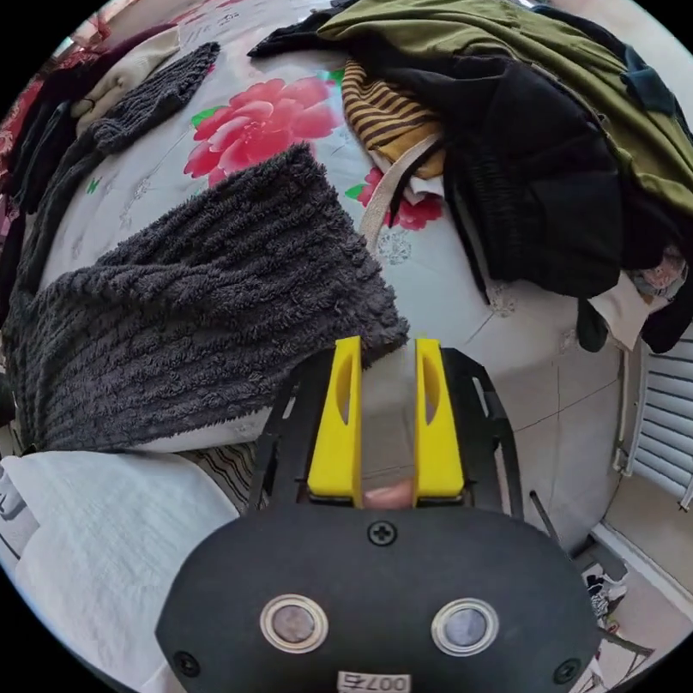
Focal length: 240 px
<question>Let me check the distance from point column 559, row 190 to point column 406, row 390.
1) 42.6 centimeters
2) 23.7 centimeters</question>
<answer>2</answer>
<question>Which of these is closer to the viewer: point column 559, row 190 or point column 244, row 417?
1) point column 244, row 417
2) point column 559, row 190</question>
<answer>2</answer>
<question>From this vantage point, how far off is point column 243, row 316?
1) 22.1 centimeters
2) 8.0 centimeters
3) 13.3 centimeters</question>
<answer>1</answer>
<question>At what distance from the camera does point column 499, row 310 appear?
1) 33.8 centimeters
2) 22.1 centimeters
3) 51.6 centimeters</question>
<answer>2</answer>
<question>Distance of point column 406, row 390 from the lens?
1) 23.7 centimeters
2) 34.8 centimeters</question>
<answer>1</answer>
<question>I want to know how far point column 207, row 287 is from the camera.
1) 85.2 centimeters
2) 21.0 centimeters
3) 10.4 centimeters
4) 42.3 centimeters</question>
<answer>2</answer>
